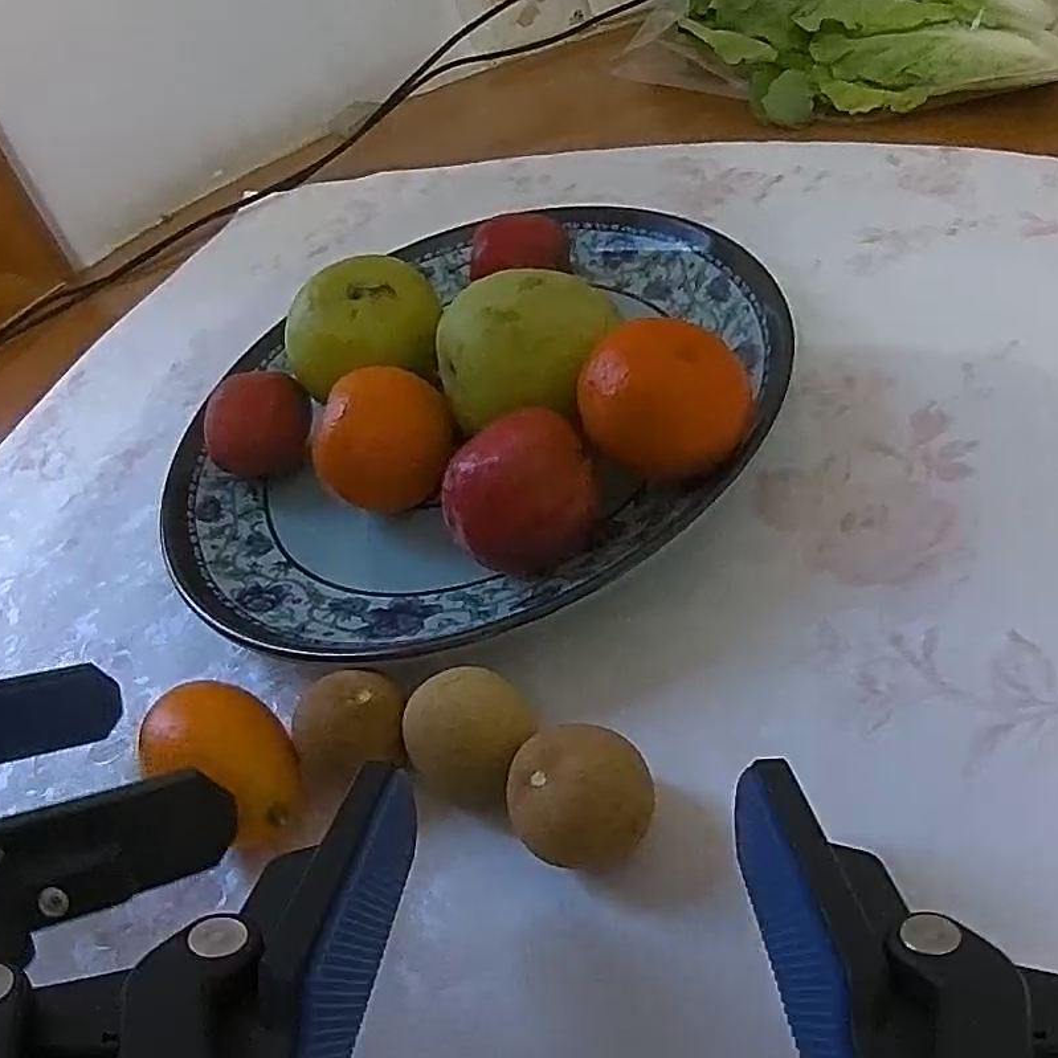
Please state which is smaller in reality, the orange at (661, 388) or the brown round fruit at (580, 795).
the brown round fruit
Taking the blue patterned plate at (301, 574) as the fixed target, in which direction, right or left, must the brown round fruit at (580, 795) travel within the frame?
left
From the viewpoint of the camera, is the orange at (661, 388) to the right or left of the blue patterned plate at (301, 574)?
right
What depth direction, closer to the camera or farther from it, takes the brown round fruit at (580, 795) to the blue patterned plate at (301, 574)?
farther
In the displayed image, does the blue patterned plate at (301, 574) lie down or up relative to the brown round fruit at (580, 795)?
up
The brown round fruit at (580, 795) stays where it is. Does the orange at (661, 388) need to move up or down in the image to get there?
down
